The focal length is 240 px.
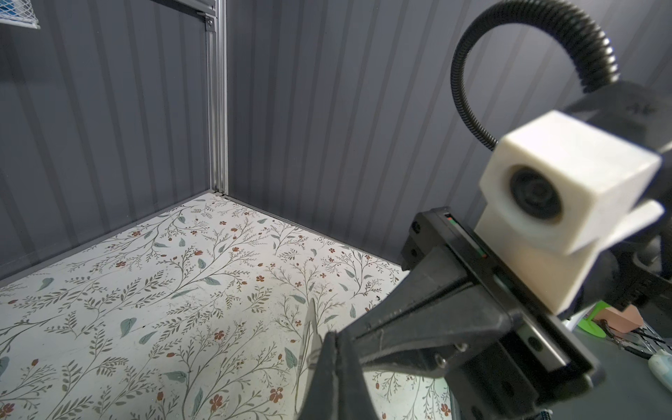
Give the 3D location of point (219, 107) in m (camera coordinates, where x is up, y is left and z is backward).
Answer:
(0.278, 0.337, -0.684)

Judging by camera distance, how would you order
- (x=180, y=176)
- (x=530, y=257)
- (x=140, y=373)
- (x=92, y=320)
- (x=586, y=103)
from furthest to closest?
(x=180, y=176) → (x=92, y=320) → (x=140, y=373) → (x=530, y=257) → (x=586, y=103)

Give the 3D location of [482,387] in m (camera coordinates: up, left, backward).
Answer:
(-0.089, -0.079, -0.126)

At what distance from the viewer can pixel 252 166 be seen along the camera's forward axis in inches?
29.21

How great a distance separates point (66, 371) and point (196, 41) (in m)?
0.648

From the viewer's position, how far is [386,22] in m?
0.498

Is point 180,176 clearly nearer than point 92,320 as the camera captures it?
No

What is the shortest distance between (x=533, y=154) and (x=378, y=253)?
660 millimetres

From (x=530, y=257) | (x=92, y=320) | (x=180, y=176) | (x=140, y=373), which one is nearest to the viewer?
(x=530, y=257)

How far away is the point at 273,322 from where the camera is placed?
0.415 metres

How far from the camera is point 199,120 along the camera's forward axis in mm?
664

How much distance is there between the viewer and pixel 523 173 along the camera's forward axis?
7.8cm

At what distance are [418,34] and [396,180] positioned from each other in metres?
0.298

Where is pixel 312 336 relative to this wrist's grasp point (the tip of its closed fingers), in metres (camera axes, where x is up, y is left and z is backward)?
(-0.154, 0.040, -0.314)

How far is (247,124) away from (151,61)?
0.242 m

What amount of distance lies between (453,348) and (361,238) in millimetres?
594

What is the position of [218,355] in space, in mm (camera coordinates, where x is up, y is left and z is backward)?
(-203, 177, -352)

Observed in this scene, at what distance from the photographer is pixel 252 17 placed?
579 mm

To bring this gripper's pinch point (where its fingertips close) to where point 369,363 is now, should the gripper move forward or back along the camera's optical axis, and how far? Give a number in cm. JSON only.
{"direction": "forward", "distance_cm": 2.3}

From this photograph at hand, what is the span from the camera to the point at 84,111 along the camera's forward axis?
42.8 centimetres

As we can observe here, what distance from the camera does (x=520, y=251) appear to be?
0.373 feet

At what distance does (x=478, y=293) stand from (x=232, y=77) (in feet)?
2.474

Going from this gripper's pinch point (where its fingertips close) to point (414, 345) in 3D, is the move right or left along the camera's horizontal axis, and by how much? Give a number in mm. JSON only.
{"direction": "right", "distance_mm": 36}

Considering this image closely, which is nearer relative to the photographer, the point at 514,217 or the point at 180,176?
the point at 514,217

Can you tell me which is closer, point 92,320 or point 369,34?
point 92,320

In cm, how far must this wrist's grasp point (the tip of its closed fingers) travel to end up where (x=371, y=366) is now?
3.7

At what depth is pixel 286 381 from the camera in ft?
1.123
